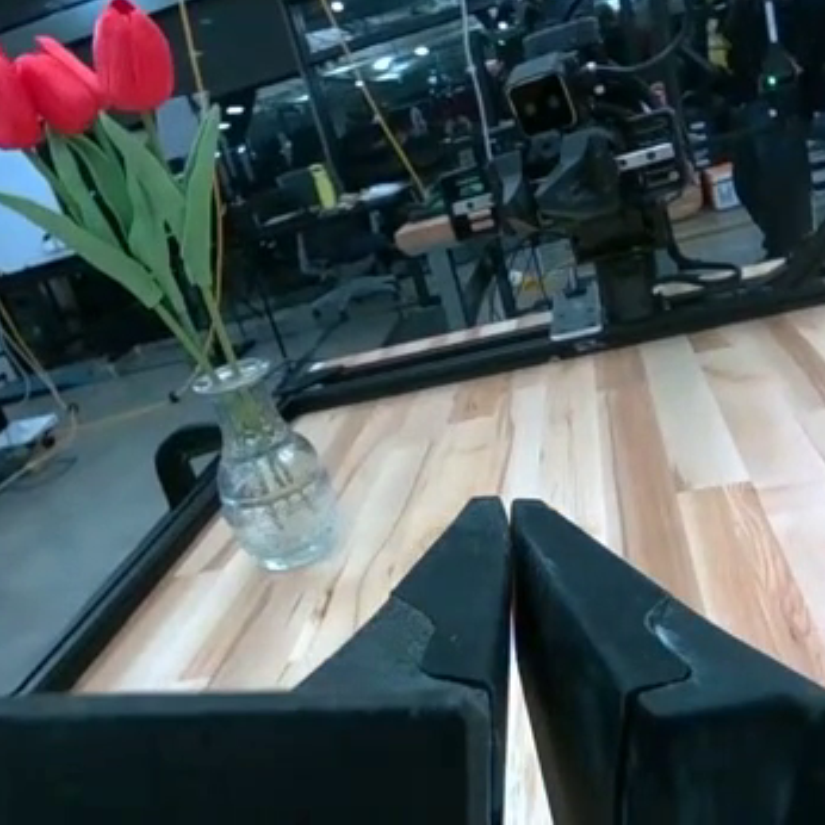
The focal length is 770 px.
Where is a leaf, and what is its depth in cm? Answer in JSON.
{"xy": [106, 256], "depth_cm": 41.8}
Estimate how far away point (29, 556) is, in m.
2.950
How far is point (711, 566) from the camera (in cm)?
39.2
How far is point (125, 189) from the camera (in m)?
0.404
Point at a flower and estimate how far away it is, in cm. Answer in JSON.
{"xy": [132, 53], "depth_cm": 37.2}
